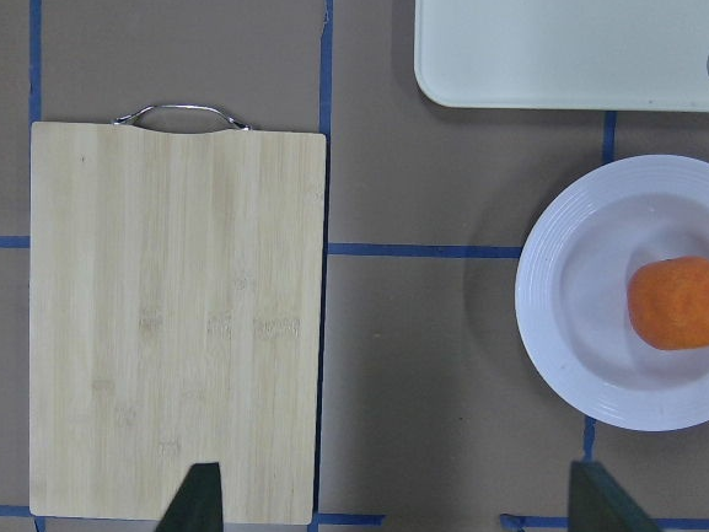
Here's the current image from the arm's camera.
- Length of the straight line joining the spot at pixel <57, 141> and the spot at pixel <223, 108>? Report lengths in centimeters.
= 13.5
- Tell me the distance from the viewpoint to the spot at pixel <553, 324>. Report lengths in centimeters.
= 46.5
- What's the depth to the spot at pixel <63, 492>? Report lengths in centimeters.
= 47.4
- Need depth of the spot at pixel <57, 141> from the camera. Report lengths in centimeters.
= 45.8
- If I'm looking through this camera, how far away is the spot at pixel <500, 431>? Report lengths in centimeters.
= 49.9
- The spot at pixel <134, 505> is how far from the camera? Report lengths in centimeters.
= 47.6
